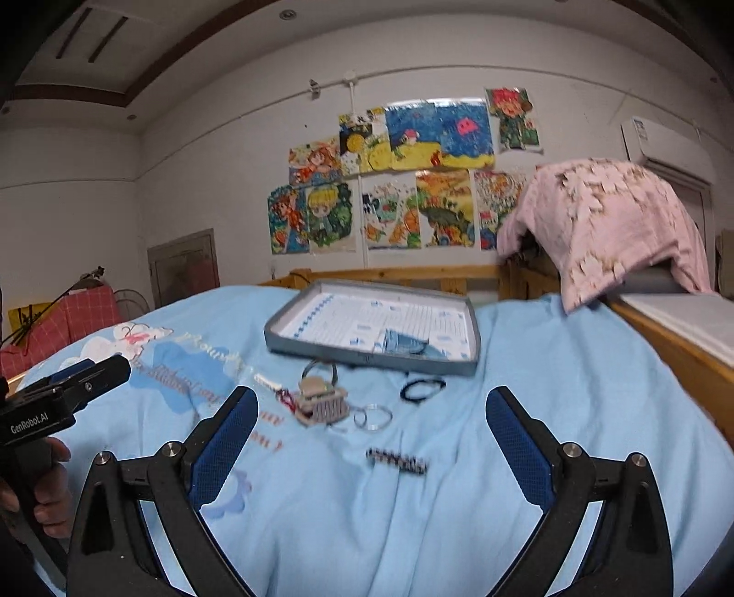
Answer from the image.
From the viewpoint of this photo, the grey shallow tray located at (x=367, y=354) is 0.401 m away.
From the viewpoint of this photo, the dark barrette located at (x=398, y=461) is 0.231 m away.
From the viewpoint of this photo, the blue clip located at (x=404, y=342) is 0.445 m away.
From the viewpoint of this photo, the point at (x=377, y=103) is 1.147 m away.
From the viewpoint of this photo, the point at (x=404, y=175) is 1.216 m away.
